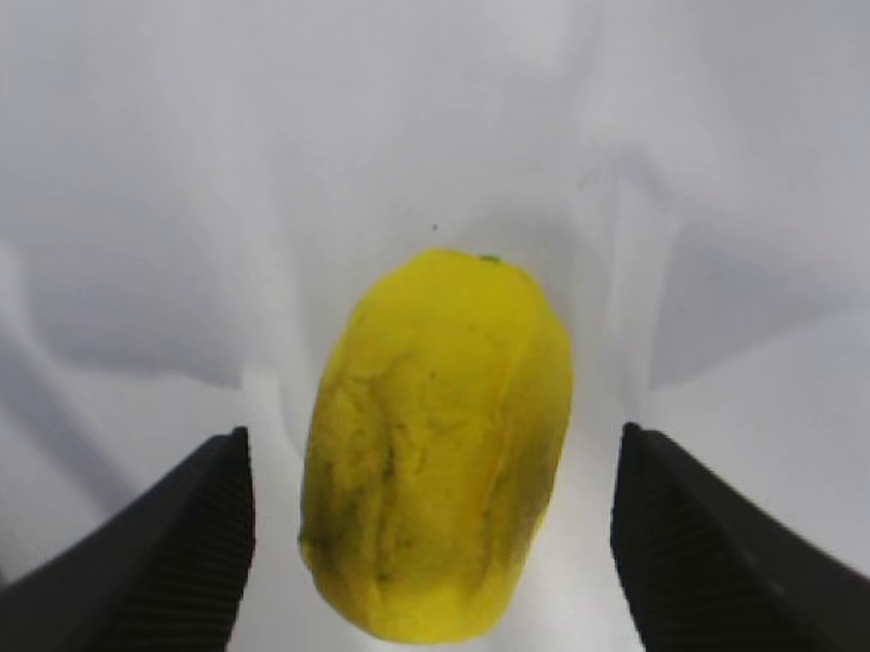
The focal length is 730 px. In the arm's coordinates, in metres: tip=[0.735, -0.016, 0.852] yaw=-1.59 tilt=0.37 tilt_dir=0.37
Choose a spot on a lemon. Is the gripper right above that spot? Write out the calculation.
Lemon: pixel (434, 447)
Where the gripper would land: (429, 482)
Offset right in the picture: about 0.003 m
Offset up in the picture: about 0.009 m
Picture right, in the arm's axes = (cos(yaw), sin(yaw)) = (cos(-1.59), sin(-1.59)) = (-0.019, -1.000)
Picture up, in the arm's axes = (-sin(yaw), cos(yaw)) = (1.000, -0.019)
Move = offset right * picture right + offset up * picture up = 0.003 * (-0.019, -1.000) + 0.009 * (1.000, -0.019) = (0.009, -0.003) m
Target = tip + move = (0.735, -0.016) + (0.009, -0.003) = (0.744, -0.019) m
Length of the move = sqrt(0.009^2 + (-0.003)^2) = 0.009 m
Lined up (within 0.02 m)? 0.009 < 0.02, so yes
